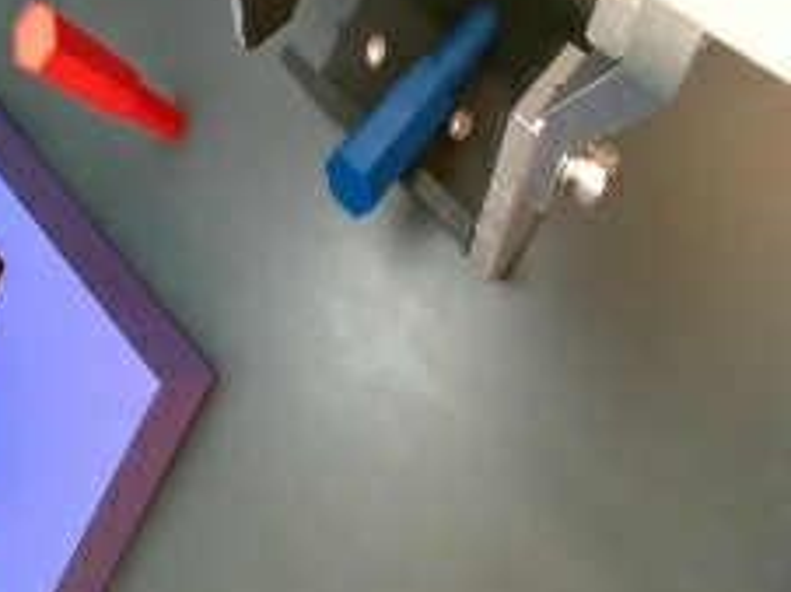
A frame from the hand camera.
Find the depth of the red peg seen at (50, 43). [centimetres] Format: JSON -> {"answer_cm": 21.7}
